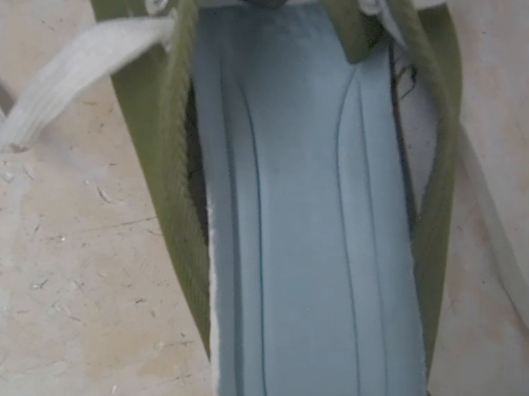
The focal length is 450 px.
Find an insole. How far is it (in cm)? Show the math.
Position in the image: (316, 321)
Edge pixels: (212, 287), (412, 270)
Apparent size = √((412 - 212)² + (287 - 270)²) = 201 px
Real size ≈ 5.8 cm
Distance from the camera = focal length × real size / apparent size = 450 × 5.8 / 201 = 13.0 cm
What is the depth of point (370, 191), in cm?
12.7
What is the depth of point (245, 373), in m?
0.121
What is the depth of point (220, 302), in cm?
11.9
